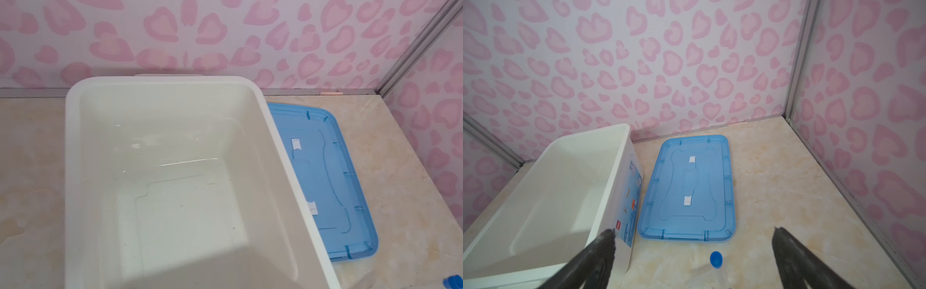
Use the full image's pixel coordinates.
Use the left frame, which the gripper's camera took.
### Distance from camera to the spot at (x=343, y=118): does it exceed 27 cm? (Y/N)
Y

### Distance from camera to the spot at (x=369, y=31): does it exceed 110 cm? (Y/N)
N

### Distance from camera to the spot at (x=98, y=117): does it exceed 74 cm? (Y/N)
N

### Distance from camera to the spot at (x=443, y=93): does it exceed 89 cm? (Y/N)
N

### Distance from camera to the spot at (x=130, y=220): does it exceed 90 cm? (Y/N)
N

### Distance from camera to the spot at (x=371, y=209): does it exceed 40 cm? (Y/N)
Y

